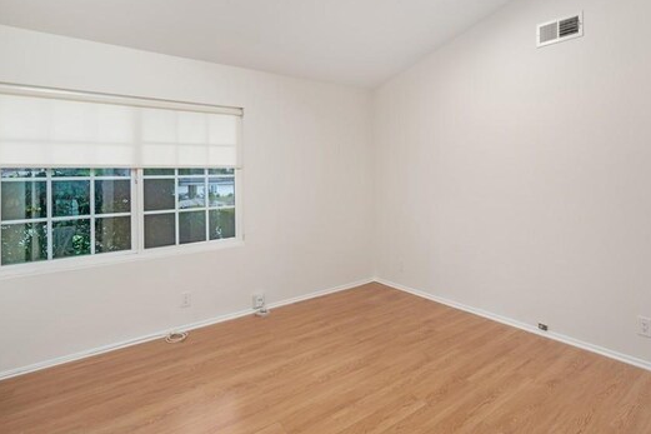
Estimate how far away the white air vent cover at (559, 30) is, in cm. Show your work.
Endpoints: (536, 36), (582, 24)
Actual span ≈ 39.5 cm
Span in the image = √((582 − 536)² + (36 − 24)²) = 48 px
Focal length ≈ 380 px
Distance = focal length × actual span / span in the image = 380 × 39.5 / 48 = 312.7 cm
